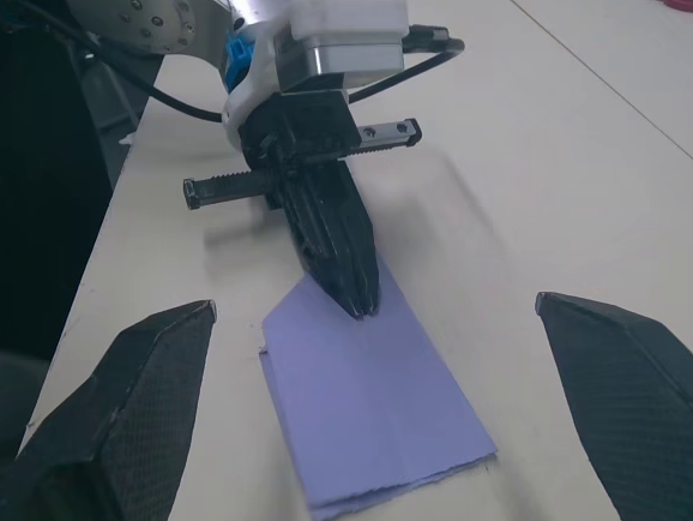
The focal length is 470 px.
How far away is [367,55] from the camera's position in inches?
6.47

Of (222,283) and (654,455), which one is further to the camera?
(222,283)

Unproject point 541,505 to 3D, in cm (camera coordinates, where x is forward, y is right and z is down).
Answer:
(17.1, 7.1, 8.9)

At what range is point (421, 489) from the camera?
172 millimetres

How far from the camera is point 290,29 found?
16.2cm

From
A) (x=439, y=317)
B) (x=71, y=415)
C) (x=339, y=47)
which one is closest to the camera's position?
(x=71, y=415)

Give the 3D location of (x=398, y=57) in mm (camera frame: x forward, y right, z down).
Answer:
(171, 19, -74)

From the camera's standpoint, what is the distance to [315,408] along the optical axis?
0.615 ft

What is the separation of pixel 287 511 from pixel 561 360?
0.12m

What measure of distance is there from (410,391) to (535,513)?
61 mm

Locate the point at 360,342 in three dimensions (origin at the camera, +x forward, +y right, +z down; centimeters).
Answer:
(20.9, 0.6, 3.6)

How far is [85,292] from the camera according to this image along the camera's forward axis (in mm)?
230

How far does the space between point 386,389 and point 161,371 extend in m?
0.14

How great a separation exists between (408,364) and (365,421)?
1.30 inches

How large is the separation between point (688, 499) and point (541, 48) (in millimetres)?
514

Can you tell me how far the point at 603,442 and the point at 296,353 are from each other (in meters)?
0.14

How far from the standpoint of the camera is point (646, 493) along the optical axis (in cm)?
7.0

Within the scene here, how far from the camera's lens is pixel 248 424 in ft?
0.61

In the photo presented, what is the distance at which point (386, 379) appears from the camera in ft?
0.65

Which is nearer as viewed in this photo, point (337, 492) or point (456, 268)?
point (337, 492)

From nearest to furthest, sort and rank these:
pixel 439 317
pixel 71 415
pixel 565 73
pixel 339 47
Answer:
pixel 71 415 → pixel 339 47 → pixel 439 317 → pixel 565 73

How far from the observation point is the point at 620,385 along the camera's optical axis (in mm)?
76

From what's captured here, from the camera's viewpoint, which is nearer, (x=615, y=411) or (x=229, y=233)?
(x=615, y=411)
